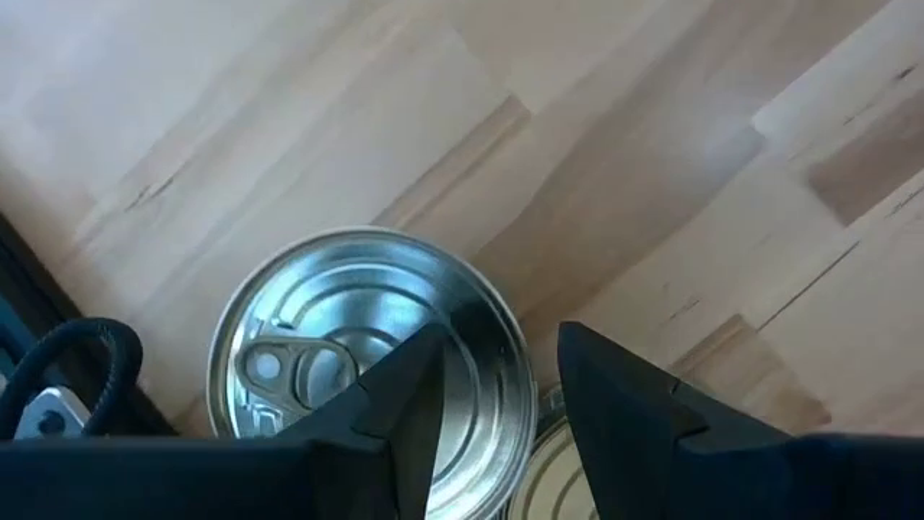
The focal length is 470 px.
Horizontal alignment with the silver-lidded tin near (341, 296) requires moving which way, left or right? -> From what I can see, left.
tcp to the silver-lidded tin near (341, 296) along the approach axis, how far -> 0.013 meters from the fingertips.
